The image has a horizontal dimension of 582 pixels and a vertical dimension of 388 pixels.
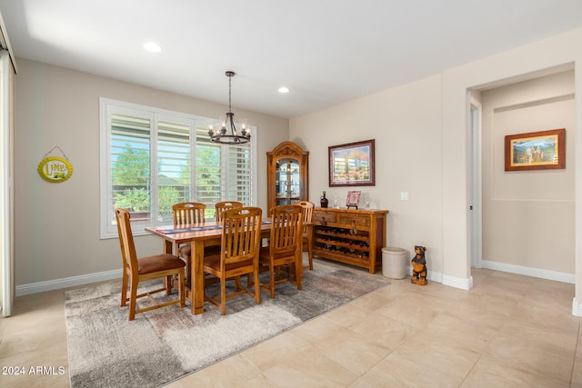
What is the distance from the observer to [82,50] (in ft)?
10.2

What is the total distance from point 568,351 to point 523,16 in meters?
2.72

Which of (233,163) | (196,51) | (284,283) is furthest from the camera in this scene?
(233,163)

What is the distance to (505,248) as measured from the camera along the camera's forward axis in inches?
166

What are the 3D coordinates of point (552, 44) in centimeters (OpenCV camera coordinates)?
(258, -147, 283)

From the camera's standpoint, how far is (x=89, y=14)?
2455 millimetres

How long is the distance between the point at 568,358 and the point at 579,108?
2.19 m

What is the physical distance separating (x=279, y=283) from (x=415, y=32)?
3032 millimetres

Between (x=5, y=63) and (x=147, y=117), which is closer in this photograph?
(x=5, y=63)

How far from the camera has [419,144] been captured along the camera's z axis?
3959mm

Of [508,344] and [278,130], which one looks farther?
[278,130]

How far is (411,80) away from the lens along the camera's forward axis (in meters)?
3.96

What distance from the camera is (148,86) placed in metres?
4.18

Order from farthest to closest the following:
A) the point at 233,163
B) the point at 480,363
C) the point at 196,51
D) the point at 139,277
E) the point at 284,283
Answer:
1. the point at 233,163
2. the point at 284,283
3. the point at 196,51
4. the point at 139,277
5. the point at 480,363

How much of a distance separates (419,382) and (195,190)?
389 cm

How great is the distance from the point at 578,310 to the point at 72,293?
5.23 m

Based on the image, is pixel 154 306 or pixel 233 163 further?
pixel 233 163

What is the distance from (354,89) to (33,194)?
14.4 feet

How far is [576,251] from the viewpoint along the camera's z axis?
8.88ft

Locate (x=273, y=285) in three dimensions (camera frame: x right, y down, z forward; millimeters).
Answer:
(-193, 997, 3111)

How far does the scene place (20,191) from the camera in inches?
129

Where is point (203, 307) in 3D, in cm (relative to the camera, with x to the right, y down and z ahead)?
(-86, 112, 282)

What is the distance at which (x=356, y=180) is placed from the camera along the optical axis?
4785 mm
